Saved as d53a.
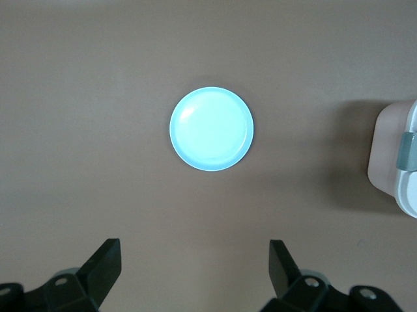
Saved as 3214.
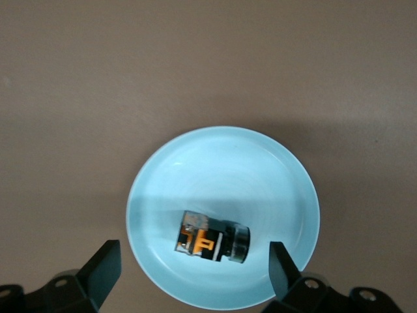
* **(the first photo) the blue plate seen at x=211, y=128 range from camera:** 0.573 meters.
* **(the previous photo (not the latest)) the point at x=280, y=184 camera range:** 0.592 meters.
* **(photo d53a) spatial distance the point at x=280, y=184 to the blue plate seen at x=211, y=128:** 0.207 meters.
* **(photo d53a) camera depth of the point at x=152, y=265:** 0.631 meters.
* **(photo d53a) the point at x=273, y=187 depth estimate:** 0.594 meters.
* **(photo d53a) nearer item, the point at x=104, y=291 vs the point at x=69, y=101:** The point at x=104, y=291.
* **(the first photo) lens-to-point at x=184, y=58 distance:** 0.557 meters.
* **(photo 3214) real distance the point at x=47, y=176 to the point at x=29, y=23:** 0.148 meters.
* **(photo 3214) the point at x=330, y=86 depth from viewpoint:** 0.244 meters.
